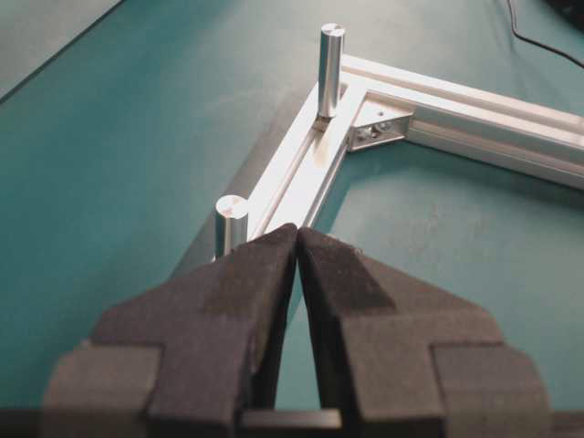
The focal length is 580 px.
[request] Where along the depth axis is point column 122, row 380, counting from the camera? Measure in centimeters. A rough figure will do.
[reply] 7
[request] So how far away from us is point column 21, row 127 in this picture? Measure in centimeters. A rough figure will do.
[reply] 36
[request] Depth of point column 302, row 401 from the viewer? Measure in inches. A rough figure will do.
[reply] 10
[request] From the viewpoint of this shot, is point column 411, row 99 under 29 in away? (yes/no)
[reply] Yes.
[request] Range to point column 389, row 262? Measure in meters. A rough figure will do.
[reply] 0.30
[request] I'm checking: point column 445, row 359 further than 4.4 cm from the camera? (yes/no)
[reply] Yes.
